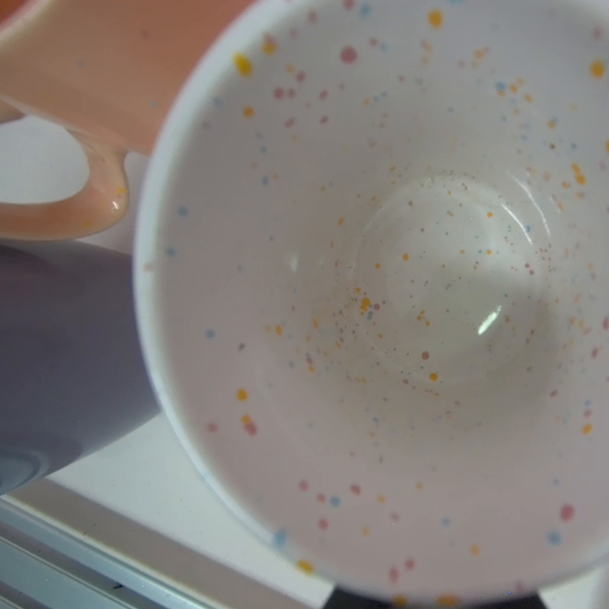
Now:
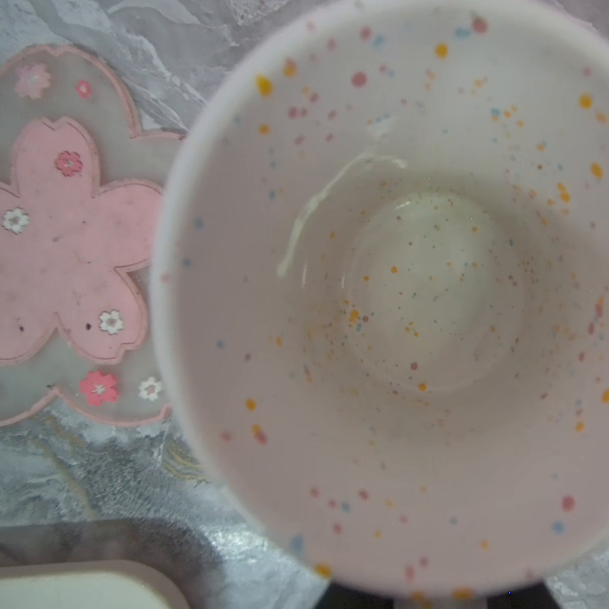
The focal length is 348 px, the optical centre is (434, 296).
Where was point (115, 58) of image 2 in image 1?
out of view
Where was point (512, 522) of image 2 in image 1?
moved
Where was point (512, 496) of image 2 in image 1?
moved
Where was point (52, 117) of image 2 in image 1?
out of view
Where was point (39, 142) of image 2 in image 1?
out of view
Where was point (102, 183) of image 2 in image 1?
out of view
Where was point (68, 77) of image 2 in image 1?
out of view
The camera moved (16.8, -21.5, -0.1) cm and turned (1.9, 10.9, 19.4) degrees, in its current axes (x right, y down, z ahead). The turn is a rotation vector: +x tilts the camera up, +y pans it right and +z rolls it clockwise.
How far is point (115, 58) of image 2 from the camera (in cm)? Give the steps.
Same point in image 1: out of view, so can't triangulate
Depth by eye: about 15.1 cm
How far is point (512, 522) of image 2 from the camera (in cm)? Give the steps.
Same point in image 1: it moved, so can't triangulate
Depth by eye: about 6.2 cm
